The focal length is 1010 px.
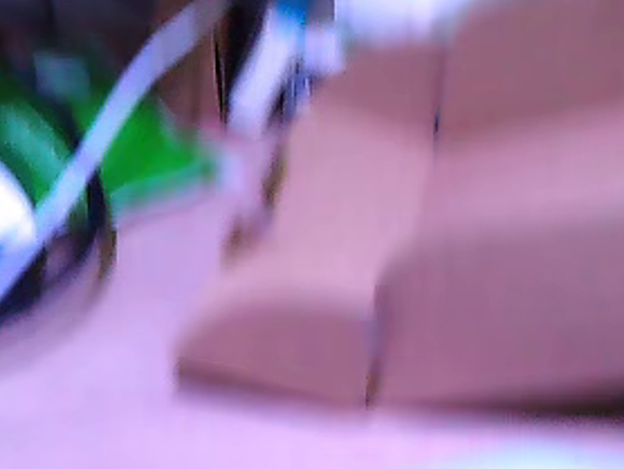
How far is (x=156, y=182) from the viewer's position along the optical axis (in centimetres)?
45.8

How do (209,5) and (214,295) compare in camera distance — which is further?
(209,5)

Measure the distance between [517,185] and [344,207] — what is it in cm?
7.4

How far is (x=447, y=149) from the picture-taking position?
0.487 m

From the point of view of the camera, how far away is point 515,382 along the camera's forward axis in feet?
0.997

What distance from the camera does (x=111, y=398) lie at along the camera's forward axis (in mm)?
346

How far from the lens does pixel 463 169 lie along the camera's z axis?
1.523ft

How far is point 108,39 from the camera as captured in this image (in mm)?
601

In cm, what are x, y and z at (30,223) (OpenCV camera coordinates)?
(-11.0, -0.3, 42.0)

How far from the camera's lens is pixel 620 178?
399 mm

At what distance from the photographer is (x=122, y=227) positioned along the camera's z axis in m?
0.441

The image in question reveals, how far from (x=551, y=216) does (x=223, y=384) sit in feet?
0.419

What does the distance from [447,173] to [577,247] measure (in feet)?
0.631

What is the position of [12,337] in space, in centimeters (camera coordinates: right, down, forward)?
(-10.7, 3.8, 37.7)

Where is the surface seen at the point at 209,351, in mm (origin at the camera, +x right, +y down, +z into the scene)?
(-33, 38, 334)

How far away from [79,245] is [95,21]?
24.7 centimetres

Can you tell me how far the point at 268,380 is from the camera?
33.2 cm

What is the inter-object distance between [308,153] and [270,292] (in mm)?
147

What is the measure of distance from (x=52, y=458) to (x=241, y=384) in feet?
0.205

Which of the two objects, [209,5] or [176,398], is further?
[209,5]
